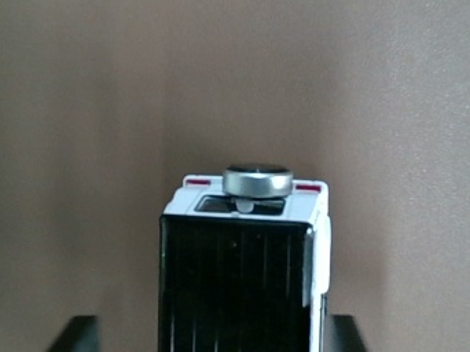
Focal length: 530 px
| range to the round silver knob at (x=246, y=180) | 0.151 meters |
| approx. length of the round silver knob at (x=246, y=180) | 0.020 meters |
